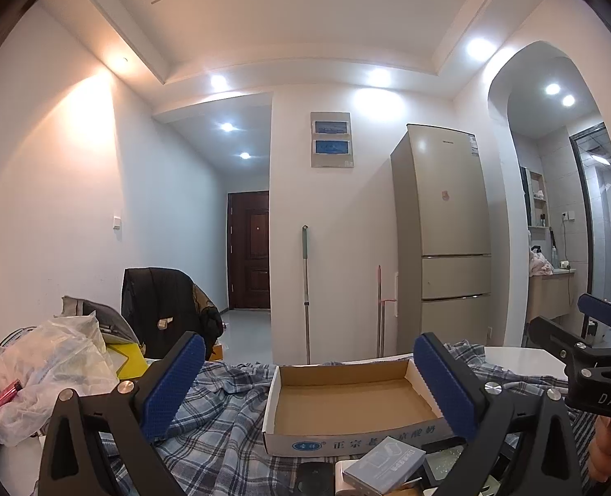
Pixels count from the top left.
- Tell me the distance from the camera to the spot at pixel (221, 399). A rough figure will do.
- approx. 0.33 m
- Estimate the real-world distance between the spot at pixel (164, 390) and the spot at pixel (204, 118). A rough figure will do.
- approx. 2.88 m
- depth of the spot at pixel (511, 368)
A rough figure will do.
- approx. 0.34 m
- farther from camera: the spot at pixel (204, 118) than the spot at pixel (261, 366)?
- yes
- Check whether the distance from the camera to the spot at pixel (353, 85) is below 0.8 m.
- no
- Now find how far the spot at pixel (353, 85) is from the spot at pixel (500, 190). A rough figure will do.
- approx. 1.49 m
- what is distance of the spot at pixel (164, 390) to the camera
A rough figure will do.
- approx. 0.07 m
